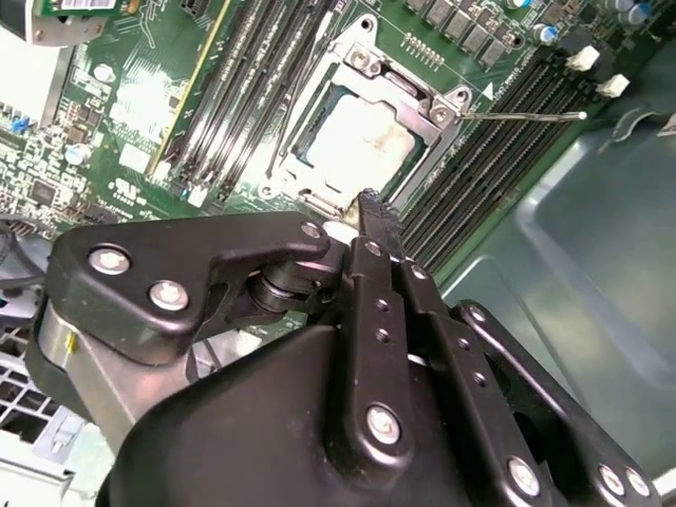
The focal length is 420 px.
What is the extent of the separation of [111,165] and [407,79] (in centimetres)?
15.6

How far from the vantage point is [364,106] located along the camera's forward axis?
196 mm

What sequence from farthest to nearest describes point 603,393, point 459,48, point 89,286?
point 459,48
point 603,393
point 89,286

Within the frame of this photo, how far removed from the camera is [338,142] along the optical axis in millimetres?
204

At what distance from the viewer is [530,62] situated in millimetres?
192

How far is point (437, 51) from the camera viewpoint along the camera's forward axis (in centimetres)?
19.1

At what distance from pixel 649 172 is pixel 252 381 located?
0.597 feet

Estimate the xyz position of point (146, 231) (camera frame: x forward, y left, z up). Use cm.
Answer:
(8.0, 3.7, 0.4)

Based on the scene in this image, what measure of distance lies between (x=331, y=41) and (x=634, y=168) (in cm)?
14.2

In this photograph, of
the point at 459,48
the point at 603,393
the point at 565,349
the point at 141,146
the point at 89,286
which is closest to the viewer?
the point at 89,286

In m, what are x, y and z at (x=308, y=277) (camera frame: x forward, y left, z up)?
(0.110, 0.007, -0.007)

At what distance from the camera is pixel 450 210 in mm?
230

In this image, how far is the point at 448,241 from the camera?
23.9 centimetres

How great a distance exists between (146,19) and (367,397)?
0.637 ft

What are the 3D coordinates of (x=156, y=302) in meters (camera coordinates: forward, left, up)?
(0.067, 0.029, -0.008)

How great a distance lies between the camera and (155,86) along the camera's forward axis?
198 mm

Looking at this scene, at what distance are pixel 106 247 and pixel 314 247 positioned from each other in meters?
0.05

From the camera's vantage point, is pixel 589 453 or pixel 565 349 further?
pixel 565 349

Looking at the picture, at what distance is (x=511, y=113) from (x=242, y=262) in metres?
0.17

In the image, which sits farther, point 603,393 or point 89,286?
point 603,393

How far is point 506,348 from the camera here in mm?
109

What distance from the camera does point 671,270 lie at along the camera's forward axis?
142 mm

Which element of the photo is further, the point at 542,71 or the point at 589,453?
the point at 542,71
